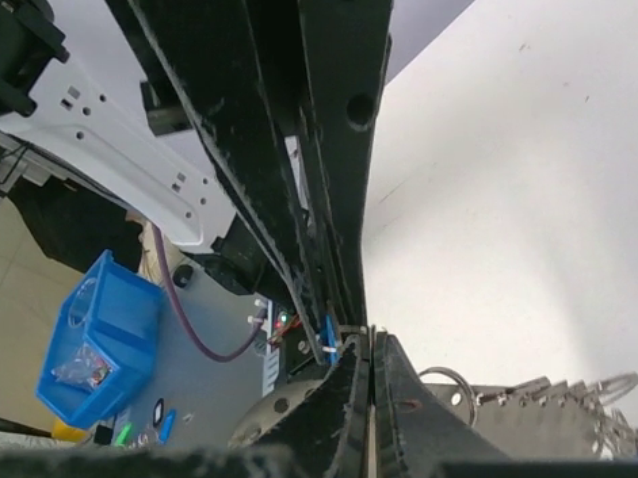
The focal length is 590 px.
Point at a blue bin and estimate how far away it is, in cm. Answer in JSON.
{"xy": [109, 312], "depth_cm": 88.6}
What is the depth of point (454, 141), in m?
0.585
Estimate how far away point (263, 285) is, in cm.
61.9
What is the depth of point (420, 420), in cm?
8.9
